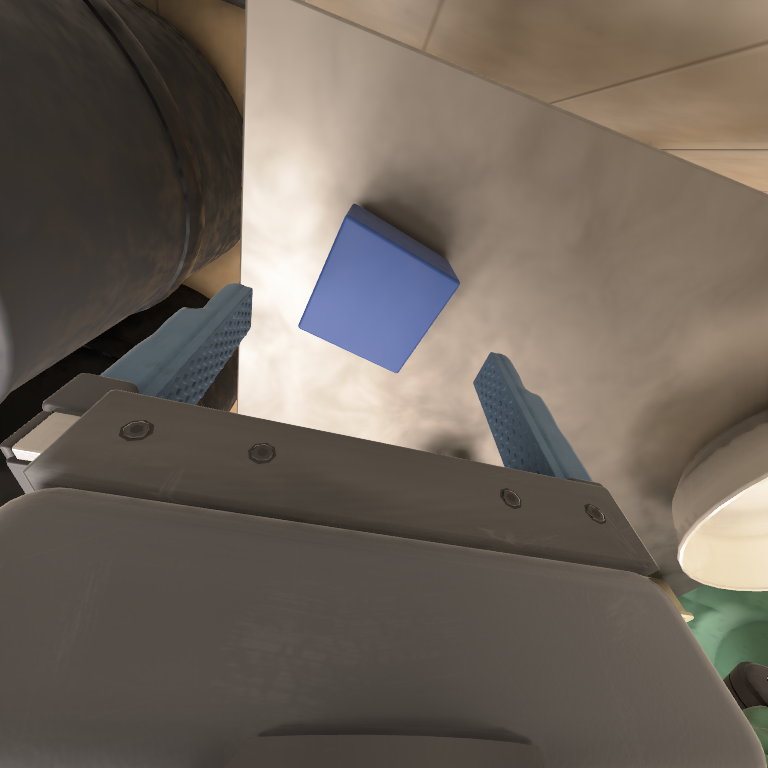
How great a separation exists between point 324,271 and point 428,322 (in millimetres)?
65

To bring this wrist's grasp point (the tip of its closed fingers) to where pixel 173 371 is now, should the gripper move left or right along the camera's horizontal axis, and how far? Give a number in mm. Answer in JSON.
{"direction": "left", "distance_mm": 51}

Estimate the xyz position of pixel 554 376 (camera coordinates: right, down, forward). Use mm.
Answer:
(141, -6, 266)

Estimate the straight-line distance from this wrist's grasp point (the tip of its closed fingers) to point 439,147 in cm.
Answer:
11.7

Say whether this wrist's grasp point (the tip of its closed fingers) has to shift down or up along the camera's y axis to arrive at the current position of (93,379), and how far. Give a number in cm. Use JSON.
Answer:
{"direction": "down", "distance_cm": 2.0}

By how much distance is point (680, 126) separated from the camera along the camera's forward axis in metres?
0.540

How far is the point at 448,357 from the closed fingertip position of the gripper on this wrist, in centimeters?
11.9

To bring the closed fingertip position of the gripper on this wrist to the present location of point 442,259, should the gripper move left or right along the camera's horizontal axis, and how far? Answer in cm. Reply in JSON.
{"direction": "right", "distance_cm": 4.1}

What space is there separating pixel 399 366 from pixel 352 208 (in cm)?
9.5

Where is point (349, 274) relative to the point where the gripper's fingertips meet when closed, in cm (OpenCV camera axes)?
(-1.4, -3.8, 2.2)

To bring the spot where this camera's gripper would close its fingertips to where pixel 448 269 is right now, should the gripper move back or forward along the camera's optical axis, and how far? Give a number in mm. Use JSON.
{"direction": "forward", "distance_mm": 34}

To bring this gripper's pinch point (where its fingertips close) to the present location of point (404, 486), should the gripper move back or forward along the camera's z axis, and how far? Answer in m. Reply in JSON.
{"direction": "back", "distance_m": 0.090}

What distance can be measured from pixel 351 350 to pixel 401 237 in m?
0.072

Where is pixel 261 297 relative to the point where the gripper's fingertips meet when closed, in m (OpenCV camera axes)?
(-0.082, -0.040, 0.076)

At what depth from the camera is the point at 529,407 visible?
122 millimetres

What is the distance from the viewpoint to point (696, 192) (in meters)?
0.188

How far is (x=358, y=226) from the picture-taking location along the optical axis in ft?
0.521

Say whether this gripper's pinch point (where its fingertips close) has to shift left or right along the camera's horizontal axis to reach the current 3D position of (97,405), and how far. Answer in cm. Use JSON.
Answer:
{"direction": "left", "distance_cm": 4.5}

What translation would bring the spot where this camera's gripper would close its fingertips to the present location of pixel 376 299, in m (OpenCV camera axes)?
(0.000, -0.027, 0.030)

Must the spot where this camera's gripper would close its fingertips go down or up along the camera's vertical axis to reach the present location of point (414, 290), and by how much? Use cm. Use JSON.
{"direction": "up", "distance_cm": 3.1}
